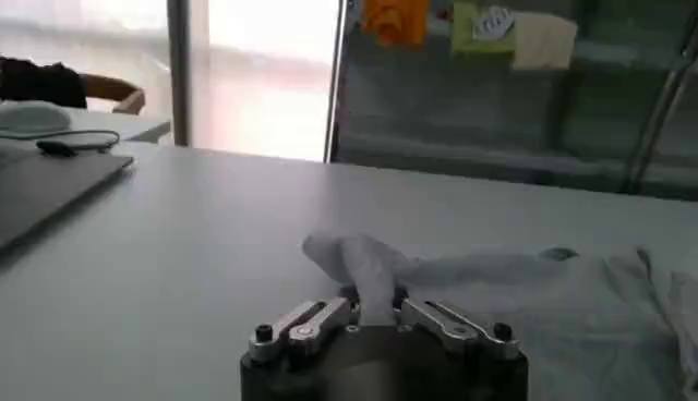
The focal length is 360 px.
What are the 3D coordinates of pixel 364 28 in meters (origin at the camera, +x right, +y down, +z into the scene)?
(0.042, -0.505, 1.027)

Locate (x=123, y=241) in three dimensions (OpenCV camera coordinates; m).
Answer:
(-0.193, 0.031, 0.305)

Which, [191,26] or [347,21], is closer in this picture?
[347,21]

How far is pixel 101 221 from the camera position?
1.088ft

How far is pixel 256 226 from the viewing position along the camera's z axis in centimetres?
36.4

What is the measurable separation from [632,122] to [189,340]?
1.41m

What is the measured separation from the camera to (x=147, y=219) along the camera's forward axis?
0.35 metres

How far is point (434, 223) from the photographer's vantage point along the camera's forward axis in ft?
1.39

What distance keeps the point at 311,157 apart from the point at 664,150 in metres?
1.61

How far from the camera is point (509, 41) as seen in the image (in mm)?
1046

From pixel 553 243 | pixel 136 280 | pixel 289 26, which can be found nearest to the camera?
pixel 136 280

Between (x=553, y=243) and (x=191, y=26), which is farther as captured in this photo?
(x=191, y=26)

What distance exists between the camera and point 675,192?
1631 mm

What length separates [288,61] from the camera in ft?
5.18

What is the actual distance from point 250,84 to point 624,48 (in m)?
1.40

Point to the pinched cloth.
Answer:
(365, 267)

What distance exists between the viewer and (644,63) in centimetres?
109.9

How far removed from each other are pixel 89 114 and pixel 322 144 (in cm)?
107.8
